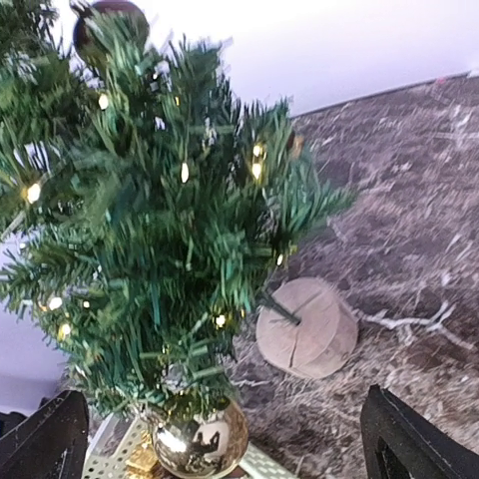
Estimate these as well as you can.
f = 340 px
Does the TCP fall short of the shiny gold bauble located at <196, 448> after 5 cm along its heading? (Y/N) N
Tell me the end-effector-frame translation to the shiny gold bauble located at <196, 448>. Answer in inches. 0.5 in left, 2.3 in down, 0.8 in forward
